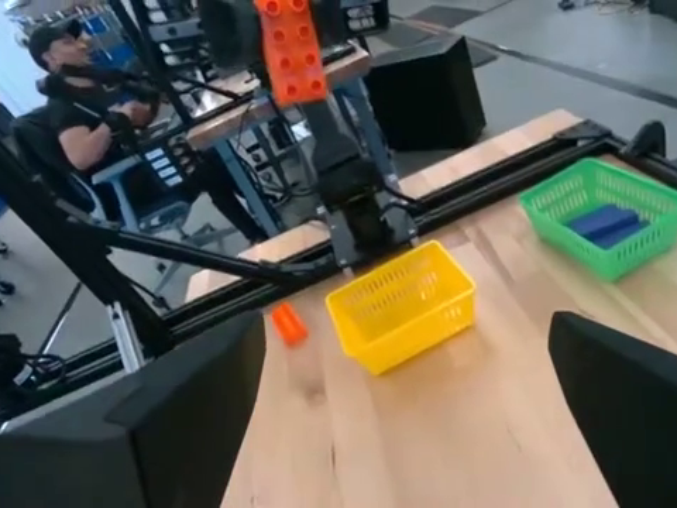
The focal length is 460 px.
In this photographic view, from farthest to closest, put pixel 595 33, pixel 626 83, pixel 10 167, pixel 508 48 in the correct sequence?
pixel 508 48 > pixel 595 33 > pixel 626 83 > pixel 10 167

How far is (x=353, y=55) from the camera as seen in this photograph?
1.826m

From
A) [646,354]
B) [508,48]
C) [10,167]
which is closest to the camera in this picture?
[646,354]

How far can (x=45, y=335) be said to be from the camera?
2.981 m

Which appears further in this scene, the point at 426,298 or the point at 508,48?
the point at 508,48

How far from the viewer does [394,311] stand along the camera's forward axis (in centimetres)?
56.1

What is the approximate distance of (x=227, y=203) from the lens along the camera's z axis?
2.182 metres

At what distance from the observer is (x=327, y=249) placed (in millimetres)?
719

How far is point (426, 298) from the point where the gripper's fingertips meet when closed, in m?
0.461

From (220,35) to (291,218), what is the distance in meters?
2.130

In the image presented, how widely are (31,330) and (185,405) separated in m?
3.656

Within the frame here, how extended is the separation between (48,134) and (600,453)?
2.229 meters

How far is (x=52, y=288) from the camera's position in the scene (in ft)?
11.602

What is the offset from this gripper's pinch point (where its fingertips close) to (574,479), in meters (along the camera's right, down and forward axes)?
(0.163, 0.155, 0.229)

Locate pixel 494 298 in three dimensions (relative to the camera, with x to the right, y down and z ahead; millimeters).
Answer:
(180, 51, 515)

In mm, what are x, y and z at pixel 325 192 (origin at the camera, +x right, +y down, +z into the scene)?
(-17, -82, 614)

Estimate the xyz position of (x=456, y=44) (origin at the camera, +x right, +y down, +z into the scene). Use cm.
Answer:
(63.7, -113.1, 241.1)

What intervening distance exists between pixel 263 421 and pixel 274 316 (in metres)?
0.158

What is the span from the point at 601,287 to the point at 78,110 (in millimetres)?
2000

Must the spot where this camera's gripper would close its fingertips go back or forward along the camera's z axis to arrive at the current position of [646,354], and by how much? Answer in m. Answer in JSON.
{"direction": "back", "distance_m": 0.034}

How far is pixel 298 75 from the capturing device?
29.4 cm

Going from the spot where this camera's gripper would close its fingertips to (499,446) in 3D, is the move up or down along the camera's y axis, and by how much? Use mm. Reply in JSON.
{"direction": "down", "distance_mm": 147}

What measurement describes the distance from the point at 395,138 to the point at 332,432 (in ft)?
8.345

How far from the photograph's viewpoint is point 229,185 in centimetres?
213.1

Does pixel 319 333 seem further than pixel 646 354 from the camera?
Yes

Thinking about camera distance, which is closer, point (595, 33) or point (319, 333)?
point (319, 333)

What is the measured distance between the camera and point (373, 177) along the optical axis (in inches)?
24.46
